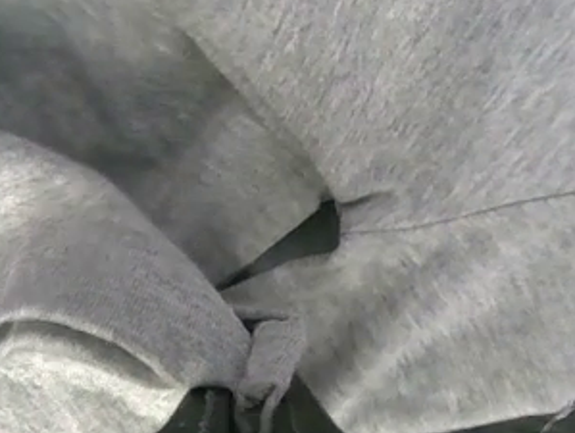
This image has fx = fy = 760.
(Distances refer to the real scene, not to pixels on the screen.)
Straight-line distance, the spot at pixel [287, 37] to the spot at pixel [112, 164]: 5.8 centimeters.
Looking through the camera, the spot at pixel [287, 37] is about 16.6 centimeters away.
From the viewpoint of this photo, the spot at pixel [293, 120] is 17.4 centimeters away.
